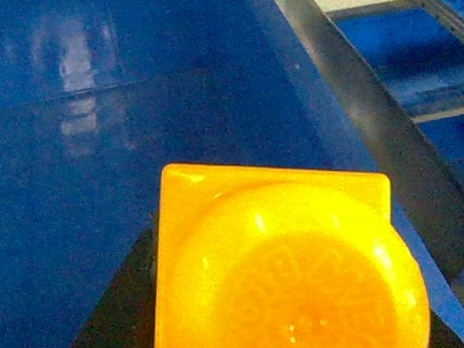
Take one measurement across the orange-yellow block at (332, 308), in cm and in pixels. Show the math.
Physical size ≈ 3.4 cm
Edge pixels: (156, 302), (428, 312)
Size in the image = √((428 − 156)² + (312 − 302)²) = 272 px
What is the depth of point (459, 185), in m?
0.387
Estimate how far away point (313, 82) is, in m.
0.283
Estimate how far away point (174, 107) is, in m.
0.530
